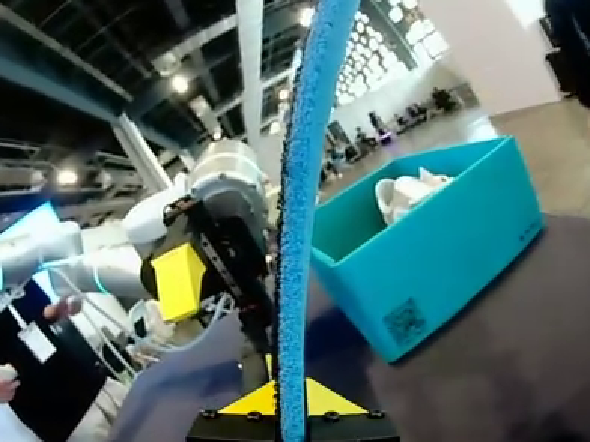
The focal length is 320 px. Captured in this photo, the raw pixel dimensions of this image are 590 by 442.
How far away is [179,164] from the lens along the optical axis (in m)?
7.341

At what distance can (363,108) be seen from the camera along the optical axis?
7152 mm

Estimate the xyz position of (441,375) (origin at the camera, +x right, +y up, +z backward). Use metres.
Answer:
(0.147, -0.149, -0.263)

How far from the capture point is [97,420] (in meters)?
0.753

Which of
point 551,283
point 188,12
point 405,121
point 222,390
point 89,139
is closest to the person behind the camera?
point 551,283

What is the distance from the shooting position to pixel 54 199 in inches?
220.36

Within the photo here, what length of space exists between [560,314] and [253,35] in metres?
6.682

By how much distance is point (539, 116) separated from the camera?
3468mm

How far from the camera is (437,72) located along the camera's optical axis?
5.827 m

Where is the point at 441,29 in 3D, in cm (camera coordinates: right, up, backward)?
(270.3, 373.0, -473.1)

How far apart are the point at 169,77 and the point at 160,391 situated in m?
6.733

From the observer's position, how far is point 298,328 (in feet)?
0.215

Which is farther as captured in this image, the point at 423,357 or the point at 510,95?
the point at 510,95

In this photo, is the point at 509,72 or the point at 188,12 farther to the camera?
the point at 188,12

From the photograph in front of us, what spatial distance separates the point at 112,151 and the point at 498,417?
7.829 m

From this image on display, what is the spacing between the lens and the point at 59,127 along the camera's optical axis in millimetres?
4739

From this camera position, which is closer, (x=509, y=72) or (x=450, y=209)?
(x=450, y=209)

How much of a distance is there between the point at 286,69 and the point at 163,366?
7856 mm

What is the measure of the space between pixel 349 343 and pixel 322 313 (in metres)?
0.137

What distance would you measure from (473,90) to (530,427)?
6410 millimetres

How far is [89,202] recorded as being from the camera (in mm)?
6496

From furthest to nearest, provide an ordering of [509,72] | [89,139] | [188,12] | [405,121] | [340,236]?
[405,121] > [89,139] > [188,12] > [509,72] > [340,236]

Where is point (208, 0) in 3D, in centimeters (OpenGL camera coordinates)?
(-149.7, 399.0, -450.0)
